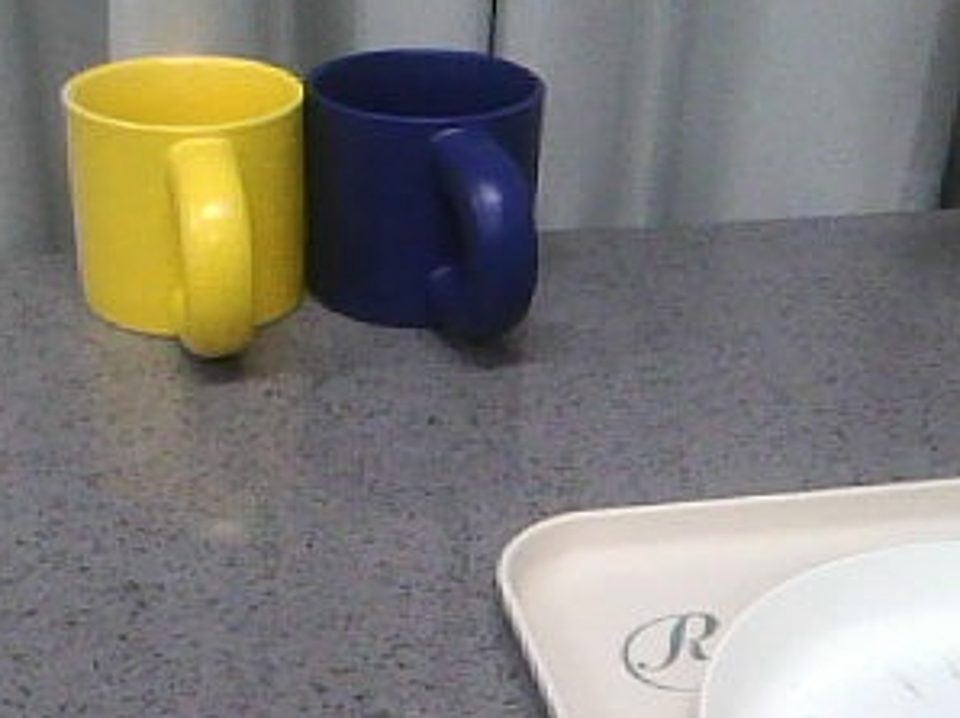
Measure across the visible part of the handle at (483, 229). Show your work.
Actual size ≈ 7.0 cm
Edge pixels: (483, 133), (483, 336)
Size in pixels = 336 - 133 = 203 px
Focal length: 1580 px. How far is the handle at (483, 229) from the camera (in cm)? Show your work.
Depth = focal length * actual size / size in pixels = 1580 * 7.0 / 203 = 54.5 cm
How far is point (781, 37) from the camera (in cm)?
64.7
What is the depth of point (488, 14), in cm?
63.1
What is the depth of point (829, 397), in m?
0.544
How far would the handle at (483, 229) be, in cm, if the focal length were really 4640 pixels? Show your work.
Depth = focal length * actual size / size in pixels = 4640 * 7.0 / 203 = 160.0 cm
